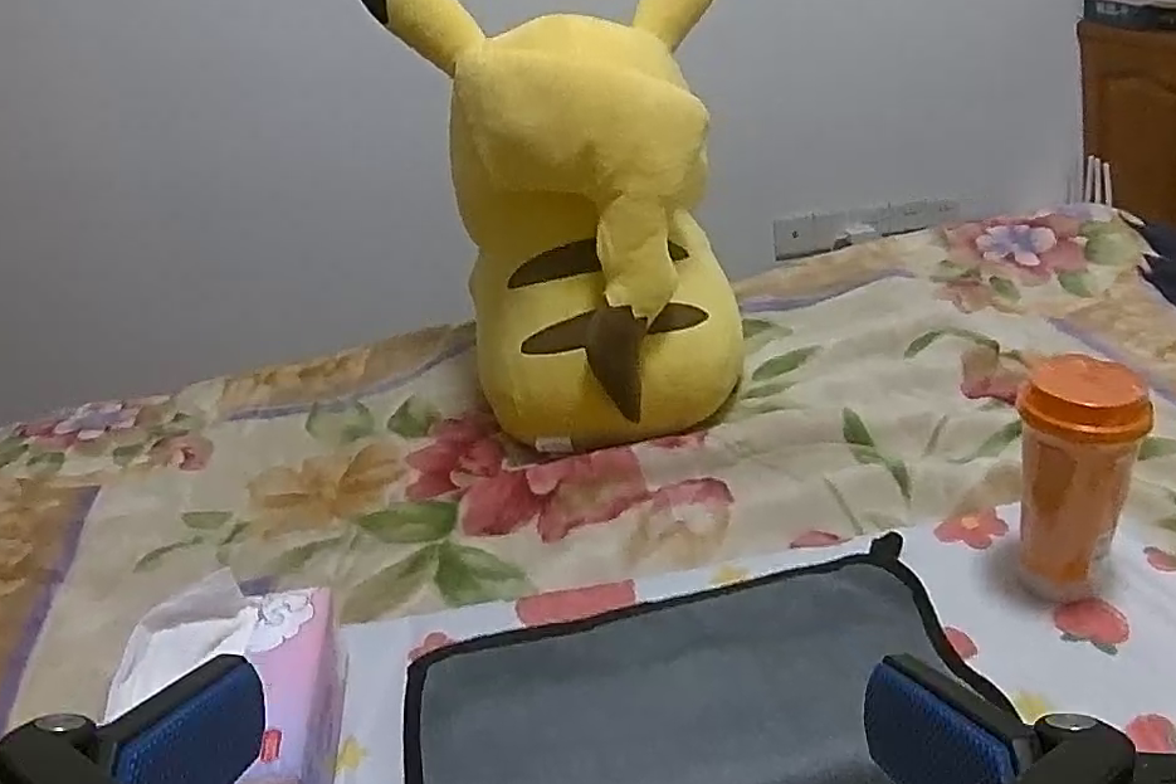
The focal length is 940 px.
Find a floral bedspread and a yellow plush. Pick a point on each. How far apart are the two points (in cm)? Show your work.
Floral bedspread: pixel (337, 483), depth ≈ 82.8 cm
Yellow plush: pixel (601, 207), depth ≈ 71.3 cm
Gap in the image plane ≈ 32.1 cm
Depth gap = 82.8 - 71.3 = 11.5 cm
Total distance = √(gap in the image plane² + depth gap²) = √(32.1² + 11.5²) = 34.1 cm
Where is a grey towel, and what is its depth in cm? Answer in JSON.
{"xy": [652, 748], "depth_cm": 45.0}
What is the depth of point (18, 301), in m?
1.662
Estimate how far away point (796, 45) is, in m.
1.674
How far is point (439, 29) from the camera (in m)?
0.792
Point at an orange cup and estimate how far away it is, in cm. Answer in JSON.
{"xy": [1082, 477], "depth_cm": 47.2}
